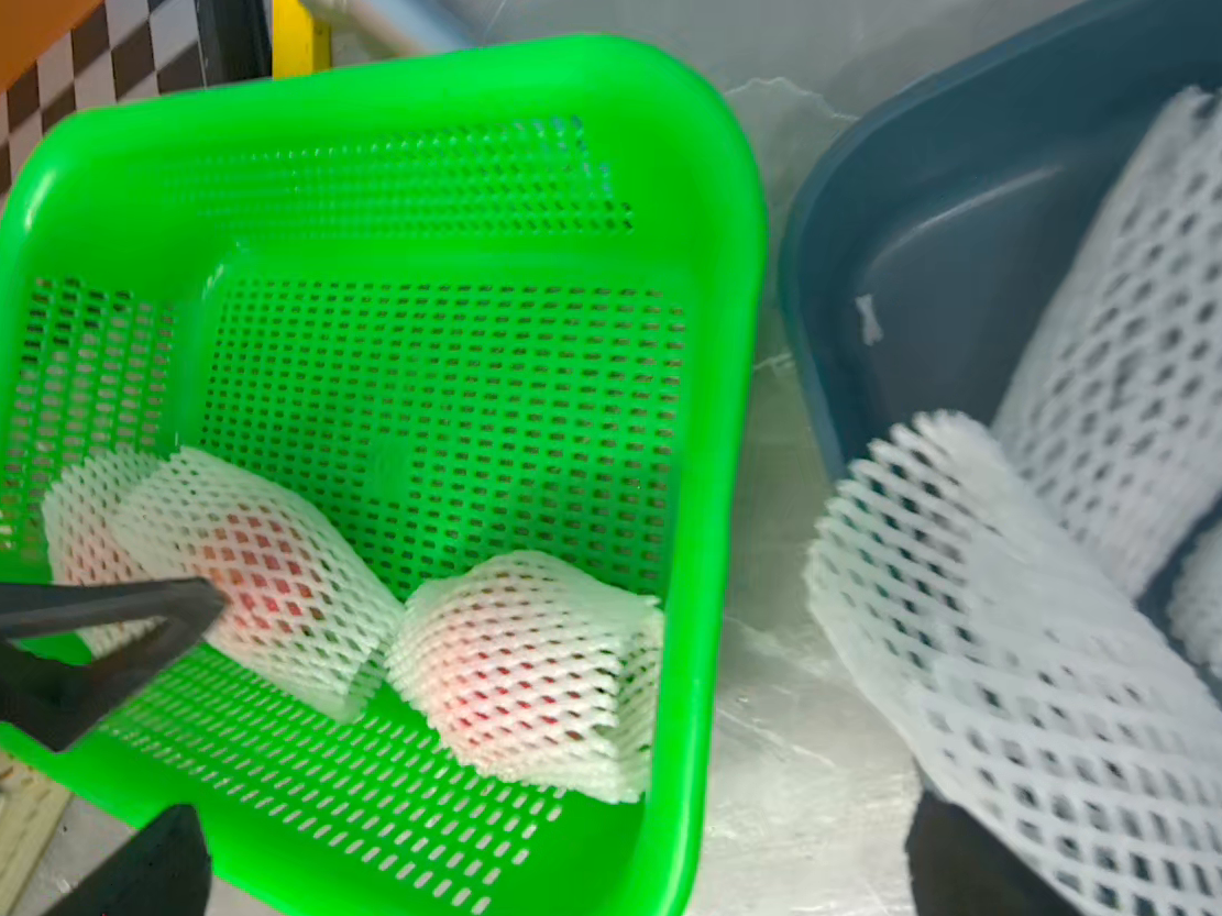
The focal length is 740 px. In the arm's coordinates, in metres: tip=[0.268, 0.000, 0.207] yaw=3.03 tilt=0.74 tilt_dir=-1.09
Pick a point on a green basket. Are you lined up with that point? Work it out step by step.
Green basket: at (404, 282)
Where the gripper would land if it went straight down: (809, 642)
Offset right in the image ≈ -0.185 m
Offset up in the image ≈ 0.148 m
Image right, in the arm's axes = (cos(yaw), sin(yaw)) = (cos(3.03), sin(3.03)) = (-0.994, 0.111)
Image up, in the arm's axes = (-sin(yaw), cos(yaw)) = (-0.111, -0.994)
Move = offset right × image right + offset up × image up = -0.185 × (-0.994, 0.111) + 0.148 × (-0.111, -0.994) = (0.167, -0.168) m
New position = tip + move = (0.268, 0.000) + (0.167, -0.168) = (0.435, -0.168) m
Distance to move = √(0.167² + (-0.168)²) = 0.237 m
Lined up (within 0.02 m)? 0.237 ≥ 0.02, so no
